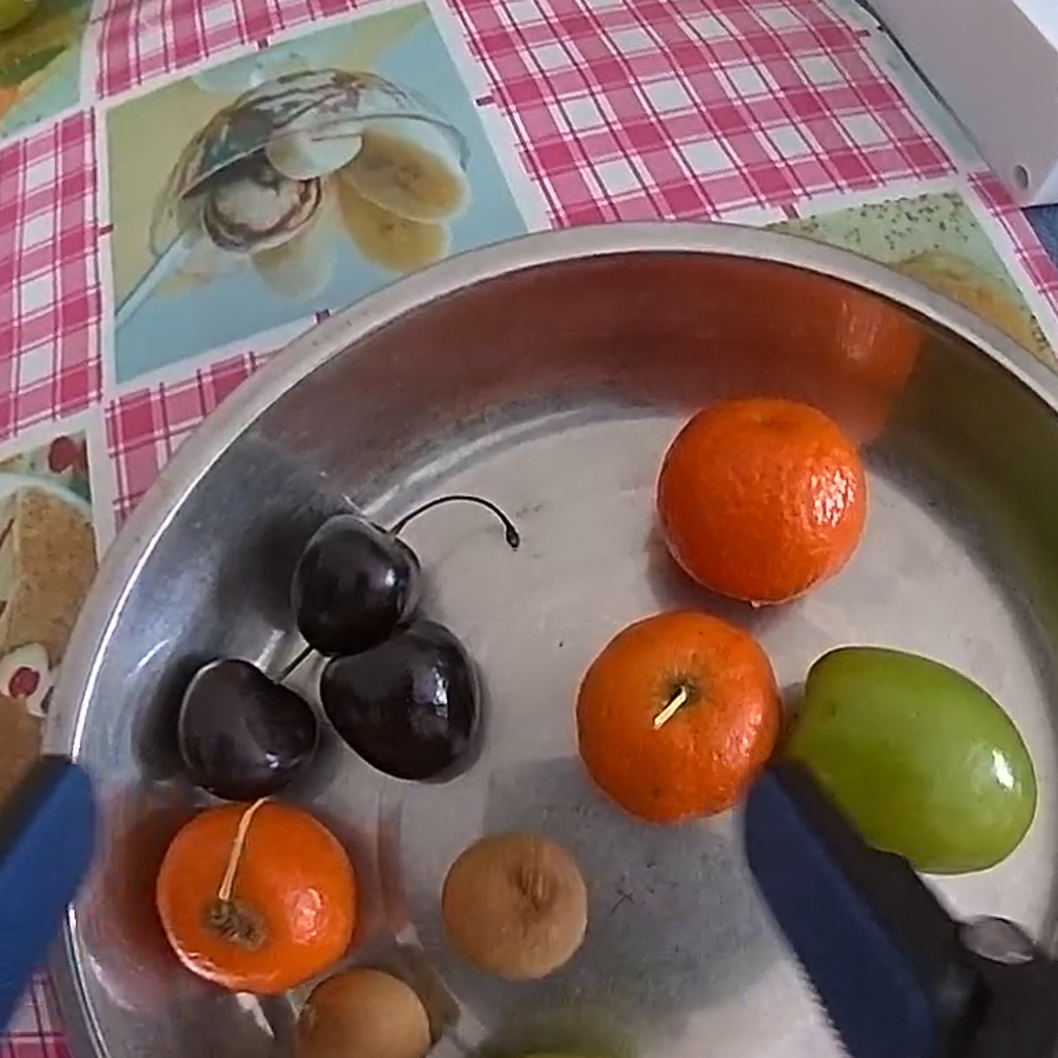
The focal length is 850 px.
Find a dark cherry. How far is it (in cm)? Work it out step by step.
Location: (399, 698)
Opposite edges: (378, 644), (441, 779)
Size in pixels = √((441 - 378)² + (779 - 644)²) = 149 px
Actual size ≈ 2.9 cm
Depth = focal length · actual size / size in pixels = 850 · 2.9 / 149 = 16.5 cm
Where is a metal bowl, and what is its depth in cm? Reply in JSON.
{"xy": [530, 375], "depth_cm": 18.0}
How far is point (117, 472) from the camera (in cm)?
20.5
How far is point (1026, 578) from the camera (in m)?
0.147
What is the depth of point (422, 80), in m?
0.232
